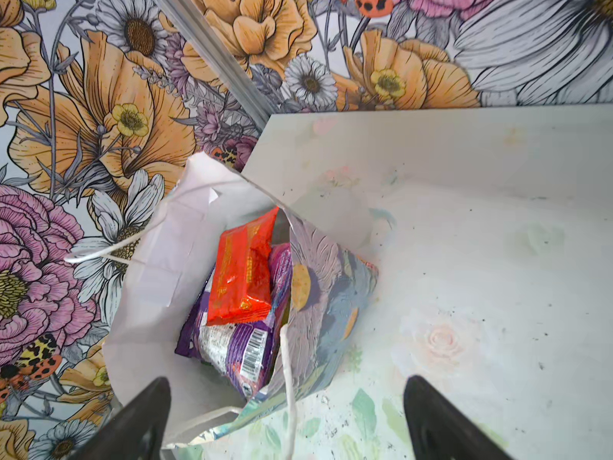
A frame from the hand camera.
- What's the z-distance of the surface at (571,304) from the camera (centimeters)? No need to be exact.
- 28 cm
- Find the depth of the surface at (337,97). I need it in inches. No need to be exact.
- 22 in
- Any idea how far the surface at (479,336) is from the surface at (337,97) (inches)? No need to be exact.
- 19 in
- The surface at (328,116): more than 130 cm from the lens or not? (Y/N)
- N
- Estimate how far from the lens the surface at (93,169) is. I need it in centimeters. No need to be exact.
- 47 cm
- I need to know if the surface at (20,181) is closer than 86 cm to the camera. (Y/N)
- Y
